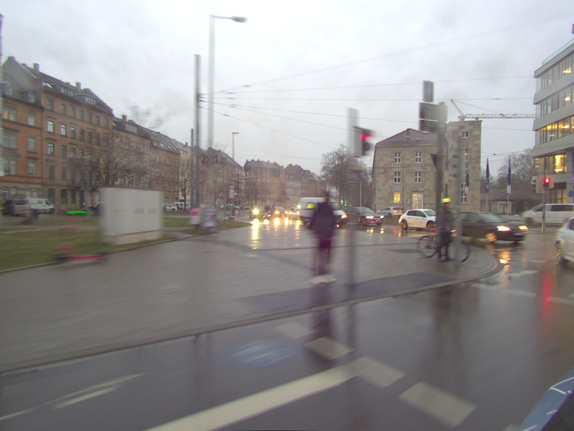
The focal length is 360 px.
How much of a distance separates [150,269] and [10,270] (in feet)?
8.71

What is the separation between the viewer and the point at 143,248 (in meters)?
11.0

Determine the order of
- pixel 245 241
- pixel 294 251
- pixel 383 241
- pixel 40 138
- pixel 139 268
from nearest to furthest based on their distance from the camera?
pixel 139 268 < pixel 294 251 < pixel 245 241 < pixel 383 241 < pixel 40 138

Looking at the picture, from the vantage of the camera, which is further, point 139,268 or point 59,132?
point 59,132

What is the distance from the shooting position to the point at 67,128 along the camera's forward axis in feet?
193

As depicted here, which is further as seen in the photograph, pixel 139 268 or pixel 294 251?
pixel 294 251

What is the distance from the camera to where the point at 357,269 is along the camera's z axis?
8.69m

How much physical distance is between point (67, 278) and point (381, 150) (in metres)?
64.8

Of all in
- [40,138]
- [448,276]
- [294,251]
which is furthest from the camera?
[40,138]

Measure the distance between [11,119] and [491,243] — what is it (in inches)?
2372

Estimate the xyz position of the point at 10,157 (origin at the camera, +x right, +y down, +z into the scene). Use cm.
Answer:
(-3904, -790, 4913)

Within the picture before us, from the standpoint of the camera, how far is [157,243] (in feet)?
40.2

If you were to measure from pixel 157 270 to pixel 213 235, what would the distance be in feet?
27.8

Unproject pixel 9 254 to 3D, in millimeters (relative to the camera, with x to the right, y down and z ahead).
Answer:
(-7295, 974, 9156)

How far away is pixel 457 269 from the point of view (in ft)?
30.5

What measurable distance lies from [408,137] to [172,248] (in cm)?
6312

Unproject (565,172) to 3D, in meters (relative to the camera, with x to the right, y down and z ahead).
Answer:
(36.45, -5.37, 47.69)

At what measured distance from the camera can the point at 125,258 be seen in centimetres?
891

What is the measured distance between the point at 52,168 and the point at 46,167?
1.35 m

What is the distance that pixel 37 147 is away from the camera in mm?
53232

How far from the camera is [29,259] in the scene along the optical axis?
8261mm

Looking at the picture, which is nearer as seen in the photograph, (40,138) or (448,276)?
(448,276)

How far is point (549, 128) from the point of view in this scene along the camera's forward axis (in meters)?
48.8
